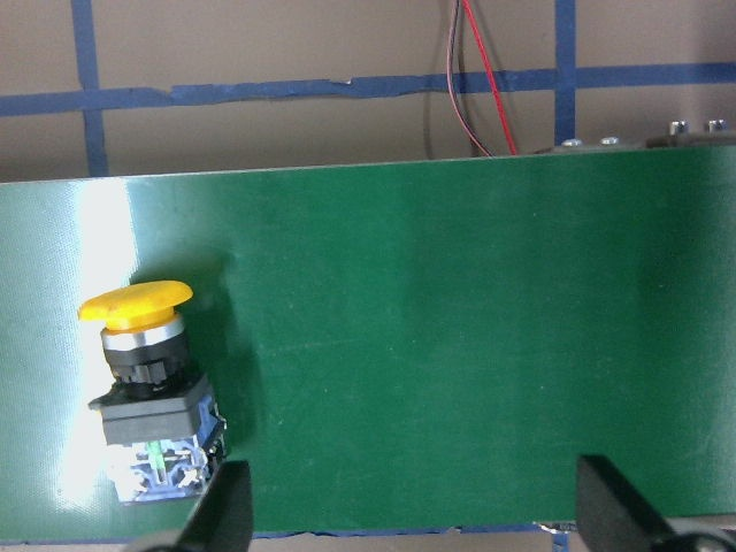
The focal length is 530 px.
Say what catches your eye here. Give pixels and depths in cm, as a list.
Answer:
- yellow button (143,380): 19.2 cm

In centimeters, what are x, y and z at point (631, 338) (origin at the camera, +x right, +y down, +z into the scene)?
(10.3, 2.5, 21.0)

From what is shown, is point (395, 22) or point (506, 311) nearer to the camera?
point (506, 311)

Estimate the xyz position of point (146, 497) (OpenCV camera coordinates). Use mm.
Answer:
(-83, 82, 198)

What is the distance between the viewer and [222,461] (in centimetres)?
21.3

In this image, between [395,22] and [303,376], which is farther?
[395,22]

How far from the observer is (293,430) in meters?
0.215

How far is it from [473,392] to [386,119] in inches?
5.48

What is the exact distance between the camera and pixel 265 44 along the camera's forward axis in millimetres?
261

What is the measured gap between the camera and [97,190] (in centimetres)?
20.5

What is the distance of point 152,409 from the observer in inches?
7.40

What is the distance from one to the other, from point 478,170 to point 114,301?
141mm

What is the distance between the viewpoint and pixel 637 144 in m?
0.266

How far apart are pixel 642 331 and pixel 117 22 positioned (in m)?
0.277

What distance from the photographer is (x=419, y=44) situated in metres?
0.261

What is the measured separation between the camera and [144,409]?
0.617 ft

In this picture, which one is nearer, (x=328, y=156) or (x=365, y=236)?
(x=365, y=236)
